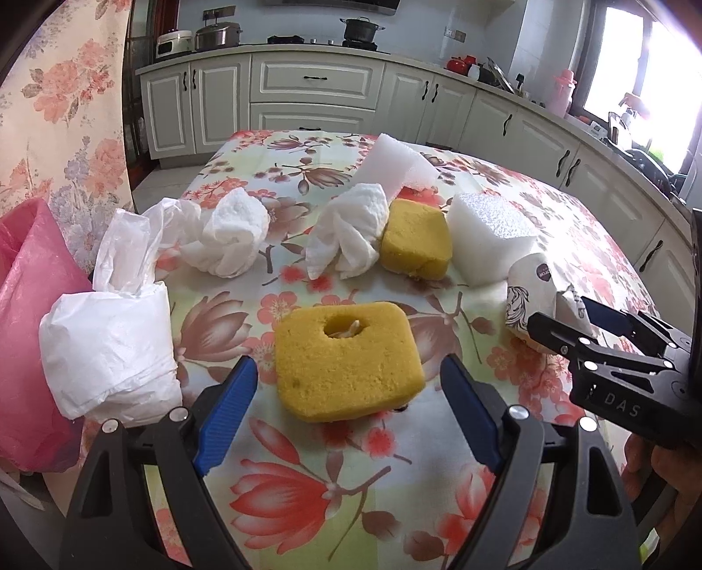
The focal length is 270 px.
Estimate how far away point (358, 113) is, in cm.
133.6
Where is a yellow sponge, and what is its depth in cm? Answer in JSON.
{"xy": [330, 379], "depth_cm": 11.2}
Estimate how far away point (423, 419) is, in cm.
13.3
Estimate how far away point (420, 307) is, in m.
0.183
